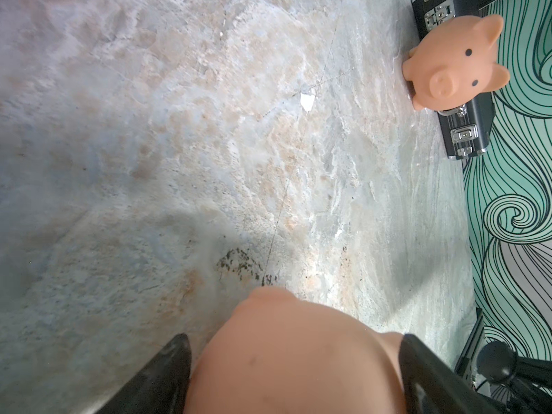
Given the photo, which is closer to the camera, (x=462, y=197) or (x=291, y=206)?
(x=291, y=206)

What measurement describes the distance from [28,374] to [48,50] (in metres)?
0.12

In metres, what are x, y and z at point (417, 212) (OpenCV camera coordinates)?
(0.209, 0.008, 0.328)

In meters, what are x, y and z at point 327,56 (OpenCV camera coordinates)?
(0.049, -0.131, 0.216)

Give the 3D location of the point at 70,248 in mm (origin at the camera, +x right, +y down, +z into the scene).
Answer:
(-82, 16, 99)

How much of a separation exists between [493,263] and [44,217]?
2.718ft

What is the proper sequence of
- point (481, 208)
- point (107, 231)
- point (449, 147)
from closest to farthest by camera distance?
point (107, 231) → point (449, 147) → point (481, 208)

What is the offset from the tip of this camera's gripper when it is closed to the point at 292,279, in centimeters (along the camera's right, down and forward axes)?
(0.6, -0.3, 7.4)

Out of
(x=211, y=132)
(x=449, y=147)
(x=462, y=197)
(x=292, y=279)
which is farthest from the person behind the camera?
(x=462, y=197)

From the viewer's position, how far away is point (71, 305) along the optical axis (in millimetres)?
97

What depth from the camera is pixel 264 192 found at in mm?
159

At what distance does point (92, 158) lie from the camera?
10.5cm

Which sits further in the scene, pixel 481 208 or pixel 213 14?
pixel 481 208

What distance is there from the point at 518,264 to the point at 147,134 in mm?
805

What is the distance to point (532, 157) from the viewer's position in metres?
0.50

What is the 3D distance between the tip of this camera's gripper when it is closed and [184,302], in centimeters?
6.1

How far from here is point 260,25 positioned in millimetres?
168

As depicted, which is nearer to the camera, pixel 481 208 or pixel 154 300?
pixel 154 300

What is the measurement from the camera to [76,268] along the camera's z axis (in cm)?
9.9

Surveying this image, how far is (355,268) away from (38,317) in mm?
209

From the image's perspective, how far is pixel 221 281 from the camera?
0.14m

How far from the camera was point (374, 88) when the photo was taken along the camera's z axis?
0.27 metres

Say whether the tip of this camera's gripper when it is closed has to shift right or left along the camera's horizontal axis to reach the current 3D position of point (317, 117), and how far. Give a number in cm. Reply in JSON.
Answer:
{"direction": "right", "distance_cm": 3.0}

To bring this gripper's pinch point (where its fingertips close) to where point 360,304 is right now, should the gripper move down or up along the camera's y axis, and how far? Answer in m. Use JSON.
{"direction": "down", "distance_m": 0.037}

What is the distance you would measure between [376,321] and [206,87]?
0.25 m

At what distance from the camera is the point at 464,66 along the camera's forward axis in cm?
28.0

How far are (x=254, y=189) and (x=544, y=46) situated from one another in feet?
2.47
